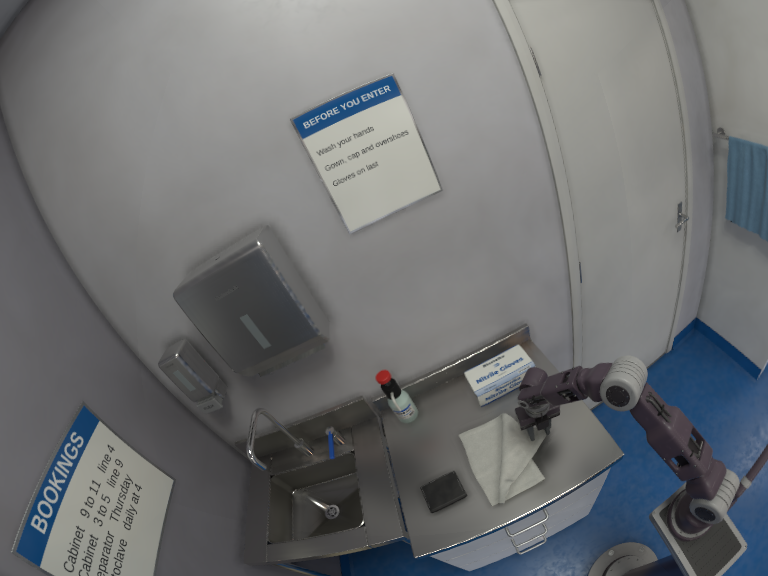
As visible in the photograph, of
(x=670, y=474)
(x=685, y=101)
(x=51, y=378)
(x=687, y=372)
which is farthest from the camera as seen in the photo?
(x=687, y=372)

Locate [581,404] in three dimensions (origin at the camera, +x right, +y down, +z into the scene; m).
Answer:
(0.588, 0.347, 0.770)

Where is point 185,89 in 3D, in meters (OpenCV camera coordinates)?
(-0.485, -0.485, 0.559)

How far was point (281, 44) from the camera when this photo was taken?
561 mm

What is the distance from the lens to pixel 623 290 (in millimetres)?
1108

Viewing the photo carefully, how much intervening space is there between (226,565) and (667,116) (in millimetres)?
2345

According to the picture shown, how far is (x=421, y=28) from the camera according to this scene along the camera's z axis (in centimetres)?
59.1

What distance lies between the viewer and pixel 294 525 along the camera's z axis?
956mm

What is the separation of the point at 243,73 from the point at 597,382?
0.960 meters

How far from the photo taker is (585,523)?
101.2 cm

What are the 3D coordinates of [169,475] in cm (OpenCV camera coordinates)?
(-69.2, 60.5, 72.9)

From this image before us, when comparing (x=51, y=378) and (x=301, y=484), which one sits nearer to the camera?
(x=51, y=378)

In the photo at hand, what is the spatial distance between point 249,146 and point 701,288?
8.000 feet

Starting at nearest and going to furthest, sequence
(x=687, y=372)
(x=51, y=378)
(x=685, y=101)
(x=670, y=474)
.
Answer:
(x=51, y=378)
(x=685, y=101)
(x=670, y=474)
(x=687, y=372)

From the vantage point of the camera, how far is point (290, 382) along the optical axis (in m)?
0.999

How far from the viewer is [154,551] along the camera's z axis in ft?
1.612

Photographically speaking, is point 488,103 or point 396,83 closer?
point 396,83

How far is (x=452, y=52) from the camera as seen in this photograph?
24.76 inches

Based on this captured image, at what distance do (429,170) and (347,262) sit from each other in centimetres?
32.5

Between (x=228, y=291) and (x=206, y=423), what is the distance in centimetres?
71.8

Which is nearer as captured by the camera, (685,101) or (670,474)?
(685,101)

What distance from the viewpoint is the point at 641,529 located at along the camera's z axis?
2.679ft

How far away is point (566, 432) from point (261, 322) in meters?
0.880
